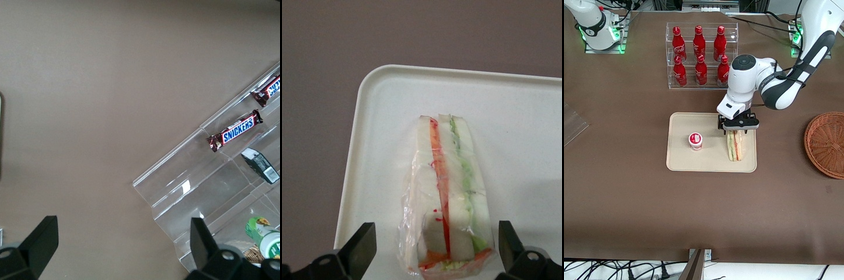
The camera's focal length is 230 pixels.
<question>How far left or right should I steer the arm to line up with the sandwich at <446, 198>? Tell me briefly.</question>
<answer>8 mm to the right, more or less.</answer>
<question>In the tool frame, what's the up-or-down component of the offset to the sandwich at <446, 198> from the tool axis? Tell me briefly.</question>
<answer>I'd say 23 mm up.</answer>
